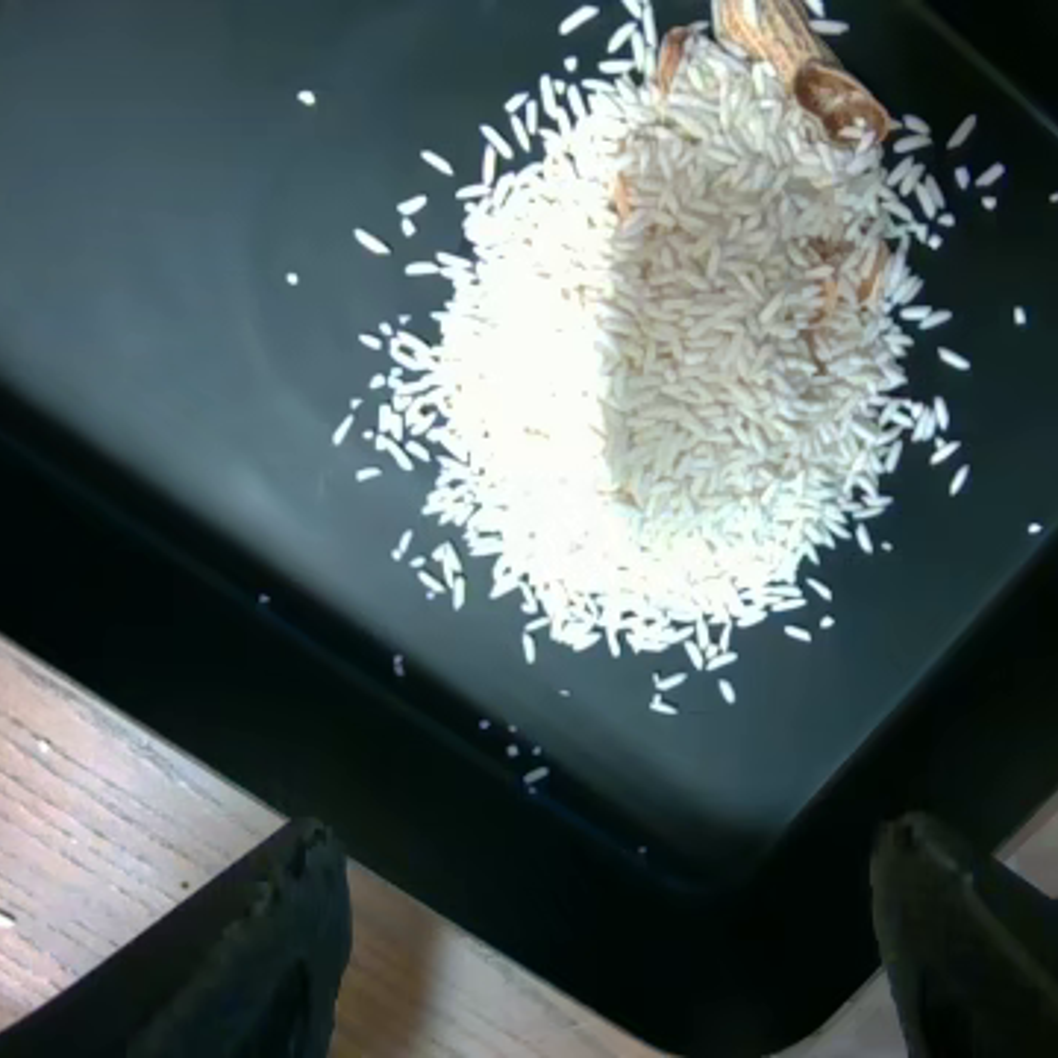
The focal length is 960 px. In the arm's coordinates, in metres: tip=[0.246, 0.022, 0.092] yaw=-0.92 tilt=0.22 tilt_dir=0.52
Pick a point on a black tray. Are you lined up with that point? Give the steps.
Black tray: pixel (19, 192)
Going straight down, the gripper lands at: (586, 580)
Error right in the image: about -0.106 m
Error up in the image: about 0.074 m
Image right, in the arm's axes = (cos(yaw), sin(yaw)) = (cos(-0.92), sin(-0.92)) = (0.606, -0.796)
Image up, in the arm's axes = (-sin(yaw), cos(yaw)) = (0.796, 0.606)
Move = error right * image right + error up * image up = -0.106 * (0.606, -0.796) + 0.074 * (0.796, 0.606) = (-0.005, 0.129) m
Target = tip + move = (0.246, 0.022) + (-0.005, 0.129) = (0.241, 0.151) m
Distance to move = sqrt((-0.005)^2 + 0.129^2) = 0.129 m
Lined up (within 0.02 m)? 0.129 >= 0.02, so no
